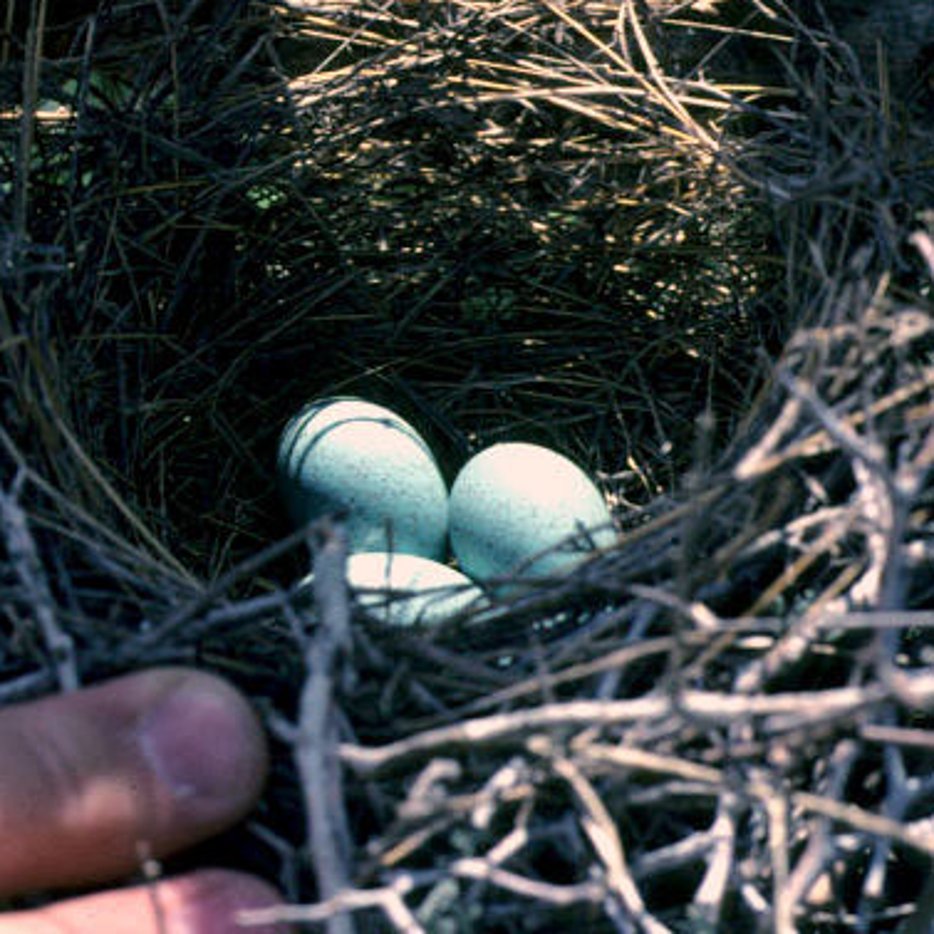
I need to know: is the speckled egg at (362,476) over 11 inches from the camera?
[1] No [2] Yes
[2]
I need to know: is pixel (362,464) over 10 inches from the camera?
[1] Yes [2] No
[1]
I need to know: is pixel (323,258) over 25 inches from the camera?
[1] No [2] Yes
[1]
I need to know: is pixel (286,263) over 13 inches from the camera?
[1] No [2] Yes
[2]
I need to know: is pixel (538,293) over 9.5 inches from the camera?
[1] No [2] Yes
[2]
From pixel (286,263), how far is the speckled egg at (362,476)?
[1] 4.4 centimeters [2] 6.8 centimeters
[1]
